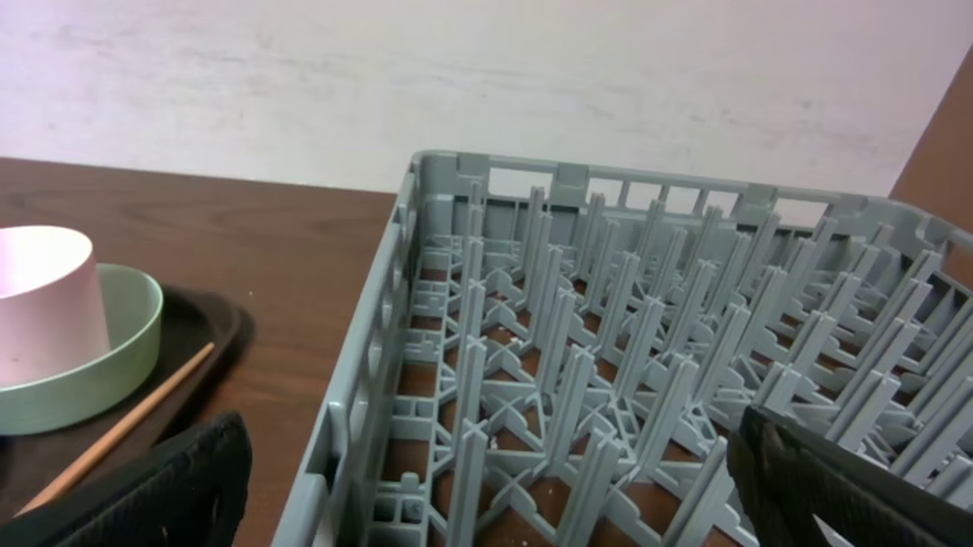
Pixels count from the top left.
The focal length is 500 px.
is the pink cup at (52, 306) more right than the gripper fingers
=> no
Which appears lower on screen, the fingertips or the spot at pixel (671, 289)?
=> the fingertips
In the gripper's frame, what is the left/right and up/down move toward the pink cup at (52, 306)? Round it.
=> left 22 centimeters, then down 5 centimeters
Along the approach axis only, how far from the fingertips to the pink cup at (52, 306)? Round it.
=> 14 centimeters
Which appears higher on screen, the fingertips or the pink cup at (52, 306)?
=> the pink cup at (52, 306)
